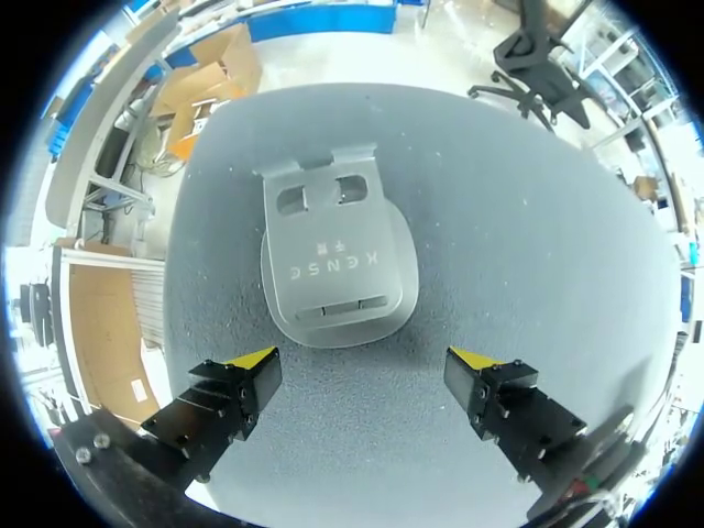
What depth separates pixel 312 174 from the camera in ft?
0.35

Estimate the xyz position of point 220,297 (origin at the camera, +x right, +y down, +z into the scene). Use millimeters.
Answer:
(-87, 16, 123)

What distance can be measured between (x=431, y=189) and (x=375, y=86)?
3.81 inches

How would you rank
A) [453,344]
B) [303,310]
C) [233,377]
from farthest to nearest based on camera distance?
[453,344] → [303,310] → [233,377]

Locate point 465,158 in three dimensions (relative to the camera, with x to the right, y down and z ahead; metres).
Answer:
(0.069, -0.076, 0.131)

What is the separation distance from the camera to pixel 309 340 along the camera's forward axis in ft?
0.40

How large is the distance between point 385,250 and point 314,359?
7.2 centimetres

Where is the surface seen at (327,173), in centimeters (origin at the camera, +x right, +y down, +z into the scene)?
(-1.8, -5.0, 10.8)

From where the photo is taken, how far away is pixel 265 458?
117mm

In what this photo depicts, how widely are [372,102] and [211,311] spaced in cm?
17.8

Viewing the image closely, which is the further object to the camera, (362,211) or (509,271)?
(509,271)

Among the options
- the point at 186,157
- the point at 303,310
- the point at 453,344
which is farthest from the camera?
the point at 186,157

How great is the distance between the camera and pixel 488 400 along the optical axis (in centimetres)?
6.1

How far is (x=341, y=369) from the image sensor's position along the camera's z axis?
122 millimetres

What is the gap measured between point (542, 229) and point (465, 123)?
0.316 feet

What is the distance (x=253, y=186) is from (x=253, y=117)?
6.4 centimetres

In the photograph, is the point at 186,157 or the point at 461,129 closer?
the point at 461,129

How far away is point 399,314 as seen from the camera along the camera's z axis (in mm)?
124

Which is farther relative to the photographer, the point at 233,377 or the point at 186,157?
the point at 186,157

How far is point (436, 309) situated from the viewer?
12.5 cm

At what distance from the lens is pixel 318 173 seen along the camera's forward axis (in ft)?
0.35

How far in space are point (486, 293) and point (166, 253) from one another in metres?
0.22

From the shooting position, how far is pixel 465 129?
0.435 ft
